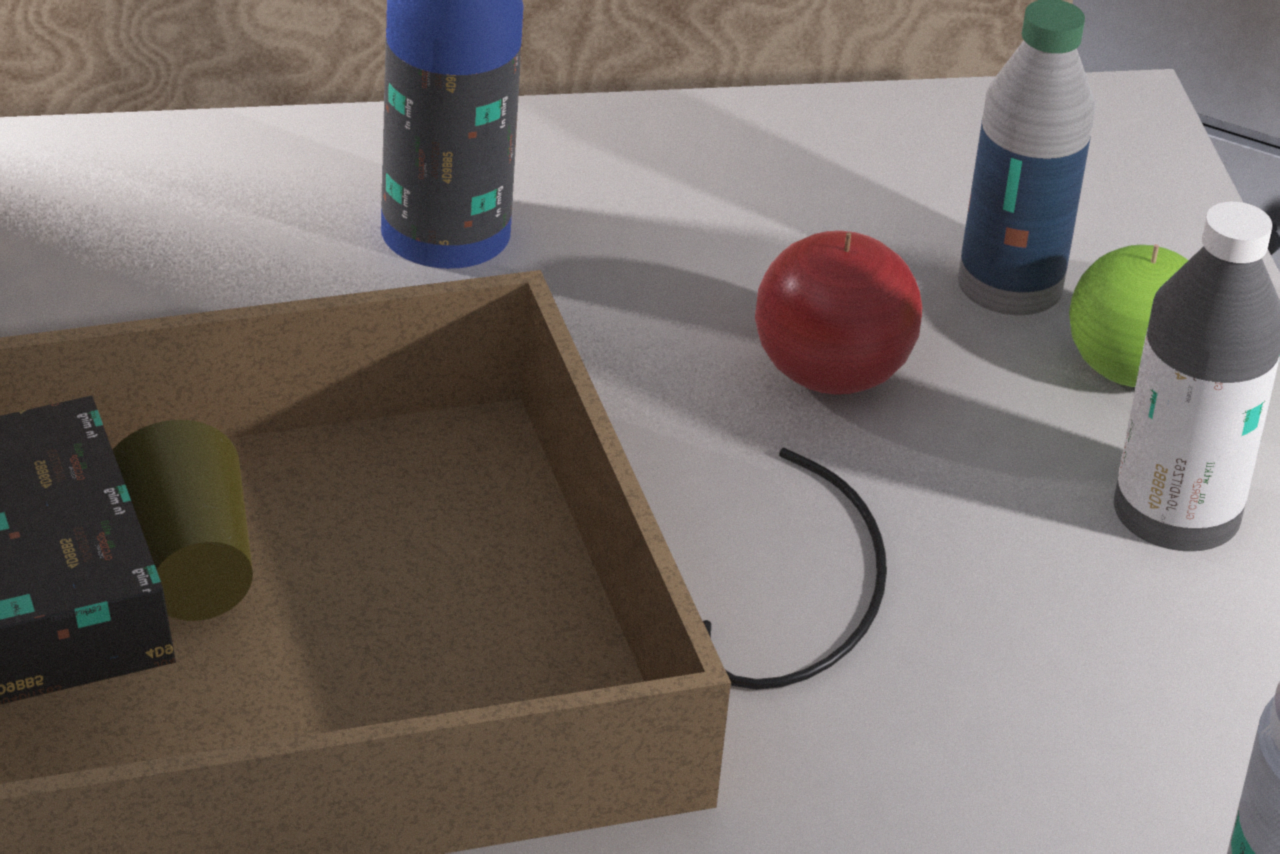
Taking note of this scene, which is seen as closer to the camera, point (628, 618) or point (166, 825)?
point (166, 825)

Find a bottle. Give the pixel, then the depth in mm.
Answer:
[1029, 168], 1798 mm

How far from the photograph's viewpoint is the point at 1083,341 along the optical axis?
5.881ft

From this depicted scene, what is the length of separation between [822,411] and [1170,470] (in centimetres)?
18.7

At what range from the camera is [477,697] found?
1.600 metres

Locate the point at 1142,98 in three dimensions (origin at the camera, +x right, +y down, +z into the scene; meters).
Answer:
(0.286, -0.187, 2.025)

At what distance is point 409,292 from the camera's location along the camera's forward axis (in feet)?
5.615

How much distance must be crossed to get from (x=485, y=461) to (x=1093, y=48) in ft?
4.321

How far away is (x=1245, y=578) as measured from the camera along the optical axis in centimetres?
170.5

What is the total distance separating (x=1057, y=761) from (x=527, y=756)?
9.95 inches

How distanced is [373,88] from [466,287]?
52.7 cm

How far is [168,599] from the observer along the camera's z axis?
1599mm

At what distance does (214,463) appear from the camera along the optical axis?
63.92 inches

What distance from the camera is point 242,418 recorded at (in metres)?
1.725

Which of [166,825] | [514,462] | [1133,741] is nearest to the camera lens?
[166,825]

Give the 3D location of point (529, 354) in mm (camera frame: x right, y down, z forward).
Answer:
(-54, -35, 1740)

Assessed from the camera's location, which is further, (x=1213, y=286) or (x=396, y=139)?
(x=396, y=139)

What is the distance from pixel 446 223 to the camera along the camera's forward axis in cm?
183.6
